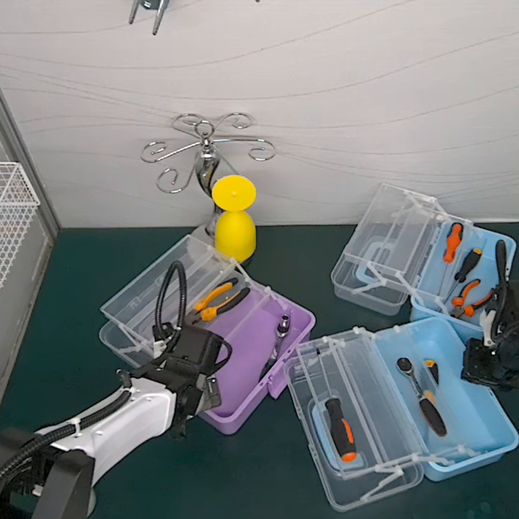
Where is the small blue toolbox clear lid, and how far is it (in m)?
(385, 264), 1.038 m
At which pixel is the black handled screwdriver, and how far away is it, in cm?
(471, 261), 116.0 cm
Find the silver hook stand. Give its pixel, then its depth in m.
(200, 158), 0.965 m
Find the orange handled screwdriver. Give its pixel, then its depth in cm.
(457, 234), 110.6 cm
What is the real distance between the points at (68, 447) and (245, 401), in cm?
42.9
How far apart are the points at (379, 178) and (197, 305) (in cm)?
48.9
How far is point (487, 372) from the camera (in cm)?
85.1
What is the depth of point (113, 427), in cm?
53.1
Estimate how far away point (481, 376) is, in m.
0.860
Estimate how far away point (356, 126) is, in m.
1.032
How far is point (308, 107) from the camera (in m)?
1.042
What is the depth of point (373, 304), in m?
1.069
